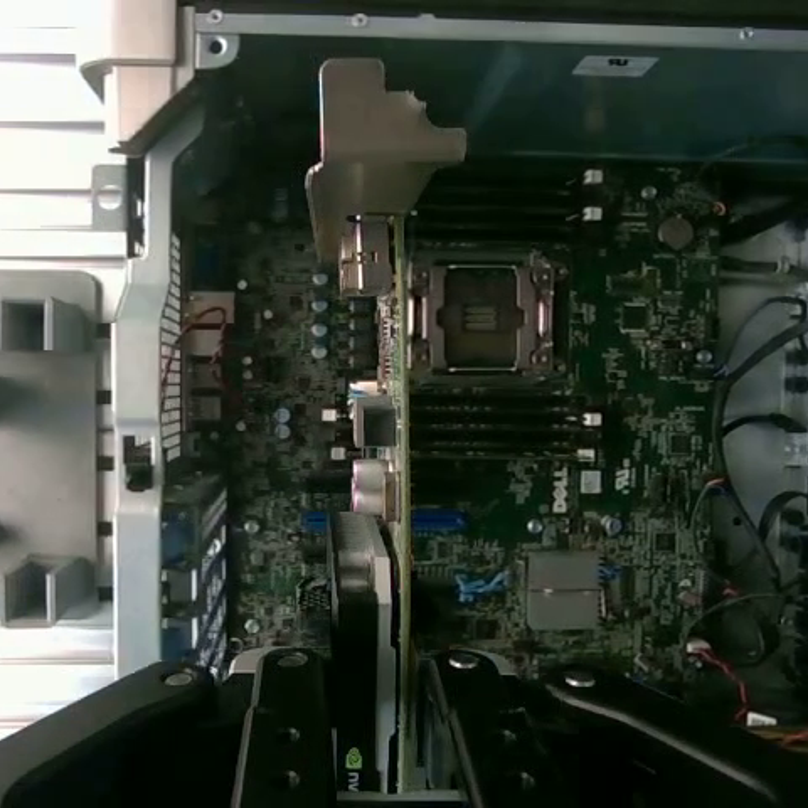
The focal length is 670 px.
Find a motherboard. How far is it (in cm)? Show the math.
Position in the image: (547, 366)
Opposite edges: (225, 403), (710, 424)
Span in pixels = √((710 − 225)² + (424 − 403)²) = 485 px
True span ≈ 28.4 cm
Distance = focal length × true span ÷ span in pixels = 670 × 28.4 ÷ 485 = 39.2 cm
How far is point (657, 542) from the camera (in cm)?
39.0
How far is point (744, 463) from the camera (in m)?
0.40
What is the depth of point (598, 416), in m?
0.37
